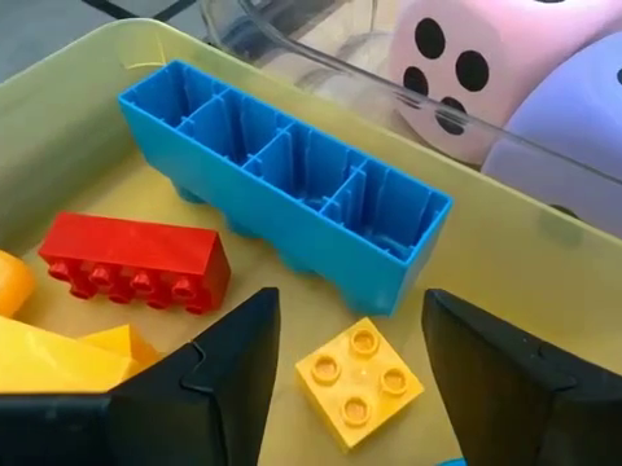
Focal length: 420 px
How far sideways must you move the gripper to be aligned with the small yellow square brick at (362, 376), in mm?
Answer:
5 millimeters right
from the fingertips, is the yellow bin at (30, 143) under 200 millimeters away
Answer:
yes
Quick one: fingertip distance to the red brick at (134, 259), in mm?
Answer:
around 86 millimeters
